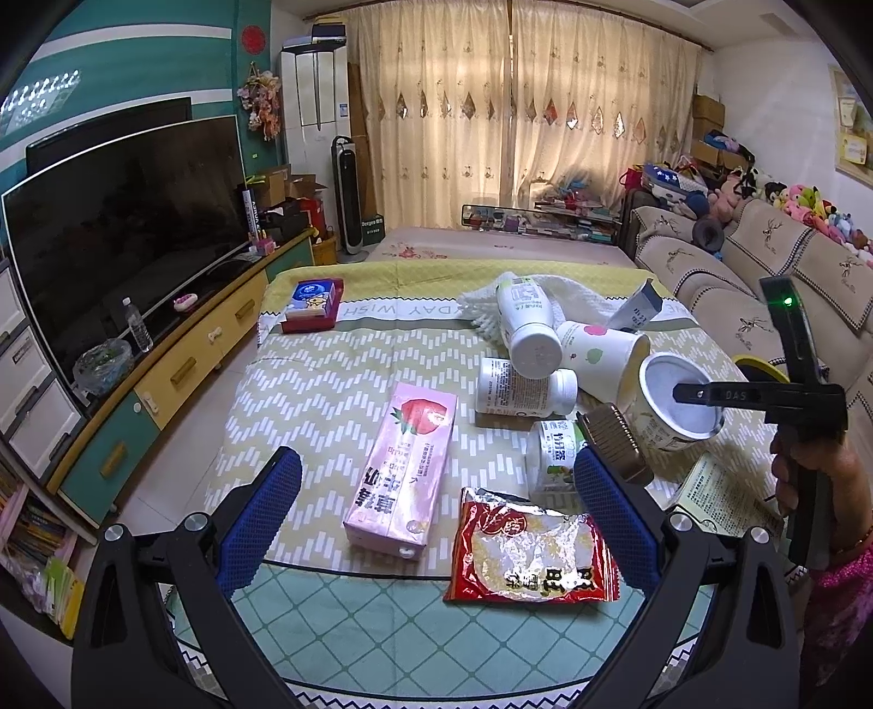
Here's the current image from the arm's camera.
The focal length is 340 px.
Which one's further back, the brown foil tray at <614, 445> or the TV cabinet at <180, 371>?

TV cabinet

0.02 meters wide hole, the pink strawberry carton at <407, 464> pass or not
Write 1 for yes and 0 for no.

0

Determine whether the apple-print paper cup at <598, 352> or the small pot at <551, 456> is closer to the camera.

small pot

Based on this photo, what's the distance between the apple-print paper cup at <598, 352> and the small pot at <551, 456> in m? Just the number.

0.113

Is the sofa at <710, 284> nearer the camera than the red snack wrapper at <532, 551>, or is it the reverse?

red snack wrapper

